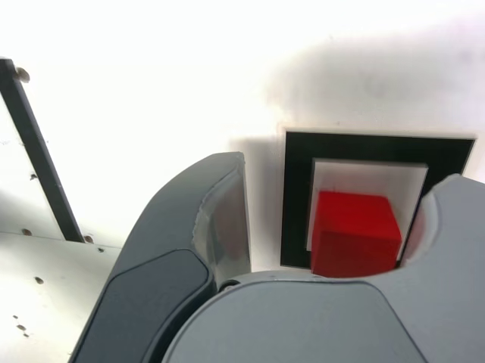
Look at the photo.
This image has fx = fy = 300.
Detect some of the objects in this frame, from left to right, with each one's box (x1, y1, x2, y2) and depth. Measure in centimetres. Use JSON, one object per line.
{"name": "black strip", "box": [0, 59, 83, 242], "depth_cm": 19.6}
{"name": "black square frame", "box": [280, 131, 474, 268], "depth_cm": 15.8}
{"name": "red cube", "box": [311, 191, 401, 278], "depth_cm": 14.9}

